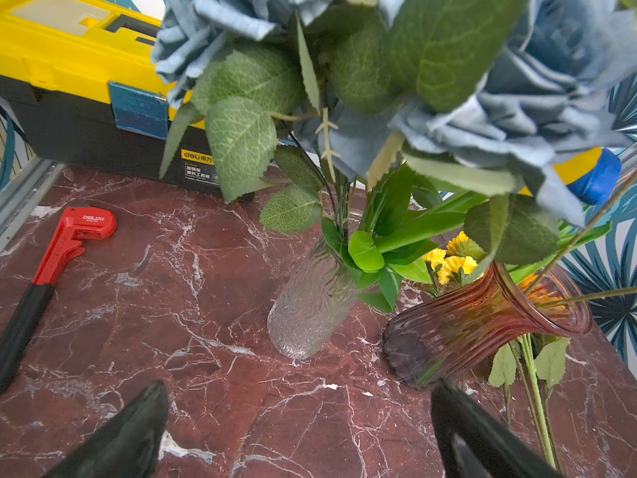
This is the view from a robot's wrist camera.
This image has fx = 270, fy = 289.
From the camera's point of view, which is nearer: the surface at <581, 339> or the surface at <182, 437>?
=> the surface at <182, 437>
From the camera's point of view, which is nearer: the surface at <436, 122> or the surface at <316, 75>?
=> the surface at <436, 122>
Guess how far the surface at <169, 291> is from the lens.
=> 13 in
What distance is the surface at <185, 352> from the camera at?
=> 12 in
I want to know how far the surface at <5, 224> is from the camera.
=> 13 in
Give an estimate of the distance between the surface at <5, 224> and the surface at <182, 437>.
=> 14 in
